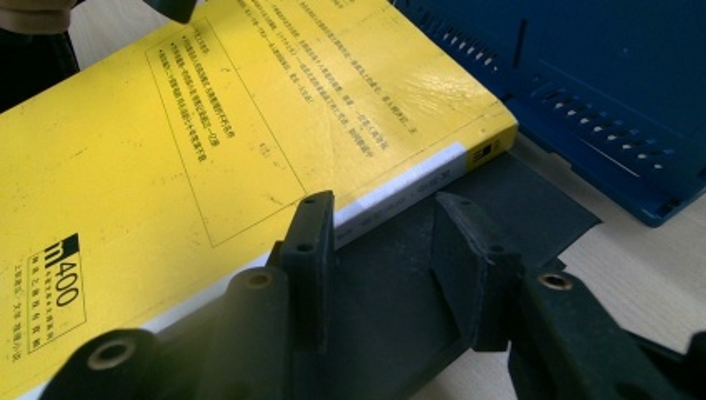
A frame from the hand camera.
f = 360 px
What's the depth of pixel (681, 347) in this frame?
12 cm.
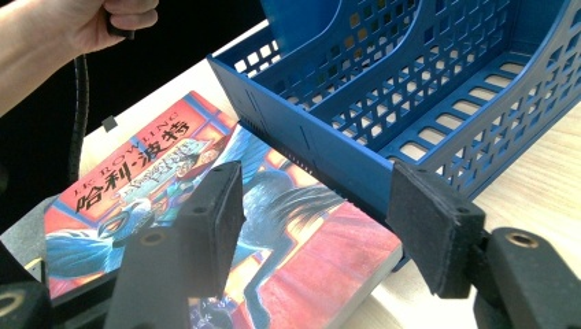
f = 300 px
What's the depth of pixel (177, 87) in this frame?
51 cm.
